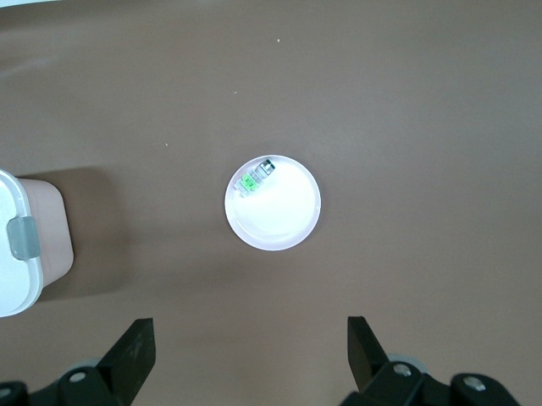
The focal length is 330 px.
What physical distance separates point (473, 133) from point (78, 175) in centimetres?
78.2

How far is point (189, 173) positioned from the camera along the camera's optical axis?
0.65m

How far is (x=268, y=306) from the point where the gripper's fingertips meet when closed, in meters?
0.52

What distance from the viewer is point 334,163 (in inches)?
25.22

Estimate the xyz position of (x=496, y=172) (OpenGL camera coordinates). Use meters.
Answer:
(0.440, 0.063, -0.639)

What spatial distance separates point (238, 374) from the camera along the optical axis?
0.68 m

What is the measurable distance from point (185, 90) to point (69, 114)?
23.4cm

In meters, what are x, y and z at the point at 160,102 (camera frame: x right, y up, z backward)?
(-0.218, 0.198, -0.634)

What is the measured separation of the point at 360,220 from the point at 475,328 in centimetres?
33.0

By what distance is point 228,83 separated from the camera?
630mm

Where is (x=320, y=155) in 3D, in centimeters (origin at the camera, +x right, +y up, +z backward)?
(9.3, 9.6, -64.0)

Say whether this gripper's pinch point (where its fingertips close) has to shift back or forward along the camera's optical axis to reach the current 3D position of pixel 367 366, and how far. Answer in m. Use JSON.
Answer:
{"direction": "back", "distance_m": 0.048}

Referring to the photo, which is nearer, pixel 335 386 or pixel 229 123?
pixel 229 123

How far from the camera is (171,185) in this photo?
64.7 centimetres

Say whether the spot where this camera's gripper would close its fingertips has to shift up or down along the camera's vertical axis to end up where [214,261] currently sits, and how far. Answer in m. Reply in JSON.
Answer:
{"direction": "down", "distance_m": 0.056}

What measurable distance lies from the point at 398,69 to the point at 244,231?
431 mm

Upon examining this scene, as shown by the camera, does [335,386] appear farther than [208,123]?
Yes

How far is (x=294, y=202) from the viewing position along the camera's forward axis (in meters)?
0.64

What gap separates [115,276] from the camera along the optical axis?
663 mm

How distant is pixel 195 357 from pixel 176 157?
16.20 inches

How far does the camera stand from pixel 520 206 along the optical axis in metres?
0.64

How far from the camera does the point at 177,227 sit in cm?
65.4

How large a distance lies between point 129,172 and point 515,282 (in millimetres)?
806

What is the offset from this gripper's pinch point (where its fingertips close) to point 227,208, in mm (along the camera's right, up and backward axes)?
(-77, 52, -470)
